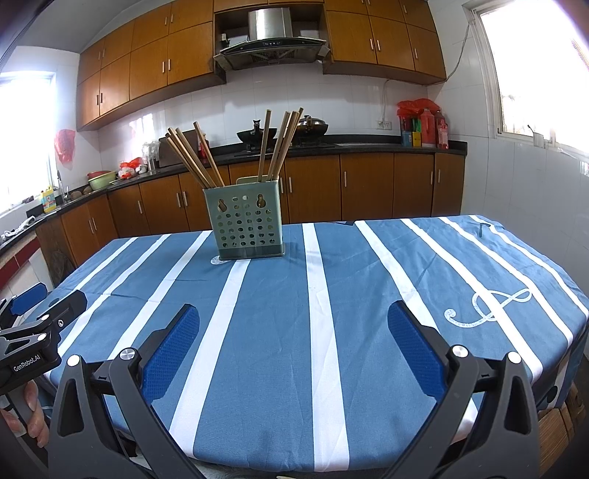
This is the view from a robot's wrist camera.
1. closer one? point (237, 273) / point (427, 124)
point (237, 273)
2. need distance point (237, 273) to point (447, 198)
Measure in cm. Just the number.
195
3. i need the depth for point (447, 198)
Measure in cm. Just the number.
163
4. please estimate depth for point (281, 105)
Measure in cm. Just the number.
181
